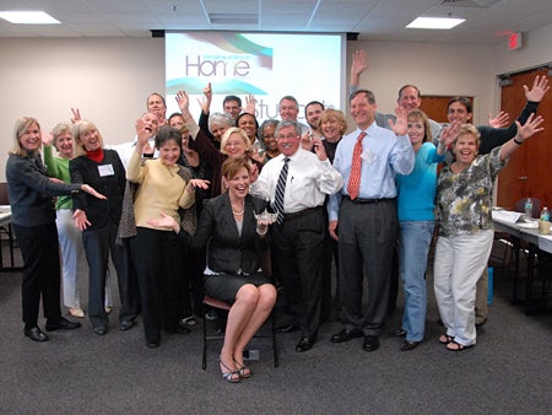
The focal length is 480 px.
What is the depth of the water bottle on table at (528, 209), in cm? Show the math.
Endpoints: (529, 197), (527, 221)
Real size: about 21.5 cm
Apparent size = sqrt((529 - 527)^2 + (221 - 197)^2) = 24 px
Depth = focal length * real size / apparent size = 480 * 21.5 / 24 = 430.0 cm
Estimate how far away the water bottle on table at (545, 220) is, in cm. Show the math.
Endpoints: (544, 206), (544, 234)
Real size: about 21.3 cm
Apparent size = 234 - 206 = 28 px
Depth = focal length * real size / apparent size = 480 * 21.3 / 28 = 365.1 cm
